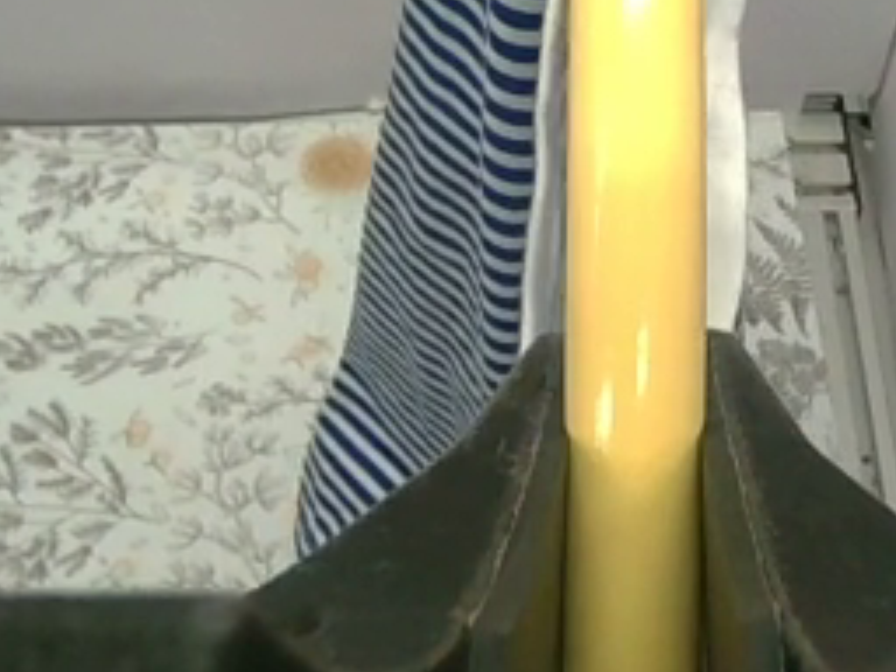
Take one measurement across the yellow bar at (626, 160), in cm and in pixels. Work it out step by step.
Real size ≈ 1.1 cm
Edges: (569, 160), (702, 161)
Apparent size = sqrt((702 - 569)^2 + (161 - 160)^2) = 133 px
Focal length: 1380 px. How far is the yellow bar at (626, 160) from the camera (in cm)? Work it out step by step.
Distance from the camera = focal length * real size / apparent size = 1380 * 1.1 / 133 = 11.4 cm
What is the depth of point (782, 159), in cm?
78.5
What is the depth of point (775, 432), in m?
0.11
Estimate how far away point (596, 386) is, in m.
0.11
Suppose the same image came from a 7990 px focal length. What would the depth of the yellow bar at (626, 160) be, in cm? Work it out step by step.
Distance from the camera = focal length * real size / apparent size = 7990 * 1.1 / 133 = 66.1 cm
